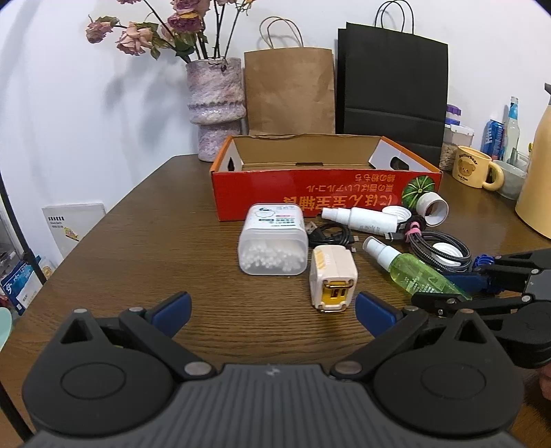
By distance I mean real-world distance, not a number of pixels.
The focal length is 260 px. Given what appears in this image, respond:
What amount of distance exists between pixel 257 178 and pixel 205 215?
10.3 cm

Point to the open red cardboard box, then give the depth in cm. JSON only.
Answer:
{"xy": [327, 193], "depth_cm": 32.4}

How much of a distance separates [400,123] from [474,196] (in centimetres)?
23.0

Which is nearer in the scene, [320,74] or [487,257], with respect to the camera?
[487,257]

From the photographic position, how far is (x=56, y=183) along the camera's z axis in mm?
741

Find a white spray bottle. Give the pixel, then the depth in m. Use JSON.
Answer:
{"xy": [364, 218], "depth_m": 0.298}

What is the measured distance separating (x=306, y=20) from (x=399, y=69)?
255mm

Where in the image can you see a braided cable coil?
[437, 248]

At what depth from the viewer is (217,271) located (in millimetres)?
259

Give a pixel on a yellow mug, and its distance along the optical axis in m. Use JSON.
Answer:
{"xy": [473, 167], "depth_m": 0.442}

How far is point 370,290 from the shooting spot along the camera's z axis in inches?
9.04

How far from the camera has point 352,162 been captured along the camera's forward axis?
1.752ft

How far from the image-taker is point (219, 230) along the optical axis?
1.071 feet

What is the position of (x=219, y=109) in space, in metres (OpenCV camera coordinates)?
(-0.117, -0.257, 0.495)

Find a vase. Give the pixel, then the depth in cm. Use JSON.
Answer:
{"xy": [215, 107], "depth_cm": 49.1}

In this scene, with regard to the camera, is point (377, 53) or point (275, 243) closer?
point (275, 243)

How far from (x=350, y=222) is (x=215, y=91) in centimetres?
39.1

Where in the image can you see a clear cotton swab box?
[272,241]

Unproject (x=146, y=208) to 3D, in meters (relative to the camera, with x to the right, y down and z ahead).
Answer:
(-0.211, -0.036, 0.386)

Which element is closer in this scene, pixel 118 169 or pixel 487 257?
pixel 487 257

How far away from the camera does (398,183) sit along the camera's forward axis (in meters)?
0.321

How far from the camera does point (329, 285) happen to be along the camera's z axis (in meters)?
0.192

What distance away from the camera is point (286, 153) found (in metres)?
0.520
